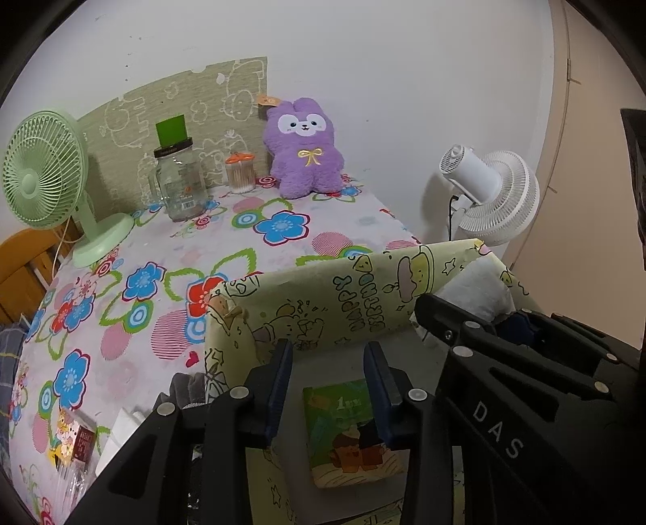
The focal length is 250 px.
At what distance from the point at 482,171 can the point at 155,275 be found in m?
0.691

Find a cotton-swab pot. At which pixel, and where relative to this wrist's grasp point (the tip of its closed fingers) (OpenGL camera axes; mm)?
(241, 174), offset (-161, 241, -295)

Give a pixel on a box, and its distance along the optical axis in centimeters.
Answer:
(323,299), 15.2 centimeters

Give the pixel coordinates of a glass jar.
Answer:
(182, 182)

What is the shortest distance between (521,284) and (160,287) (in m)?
0.369

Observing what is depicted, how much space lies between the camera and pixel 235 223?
36.9 cm

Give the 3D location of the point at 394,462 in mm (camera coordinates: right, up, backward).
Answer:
(41, -107, -115)

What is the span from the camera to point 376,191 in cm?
64.1

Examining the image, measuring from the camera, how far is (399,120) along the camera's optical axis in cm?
51.1

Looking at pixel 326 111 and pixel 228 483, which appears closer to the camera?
pixel 228 483

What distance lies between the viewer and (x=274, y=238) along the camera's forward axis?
1.095 feet

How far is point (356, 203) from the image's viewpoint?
411 mm

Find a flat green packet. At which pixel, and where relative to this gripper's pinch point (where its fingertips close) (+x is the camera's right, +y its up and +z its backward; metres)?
(351, 436), offset (0.016, -0.058, 0.003)

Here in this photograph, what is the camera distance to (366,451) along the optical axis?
12.0 centimetres

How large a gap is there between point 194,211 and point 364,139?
0.421 metres

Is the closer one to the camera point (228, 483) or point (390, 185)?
point (228, 483)

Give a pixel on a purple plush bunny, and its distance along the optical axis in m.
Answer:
(303, 150), 0.389 m

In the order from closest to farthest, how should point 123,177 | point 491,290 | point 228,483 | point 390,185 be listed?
1. point 228,483
2. point 491,290
3. point 123,177
4. point 390,185

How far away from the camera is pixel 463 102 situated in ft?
1.631

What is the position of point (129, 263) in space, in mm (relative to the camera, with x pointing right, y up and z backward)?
(-315, 31, -306)

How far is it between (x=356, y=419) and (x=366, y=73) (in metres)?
0.623

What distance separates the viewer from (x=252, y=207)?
1.330ft

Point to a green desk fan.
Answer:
(45, 174)
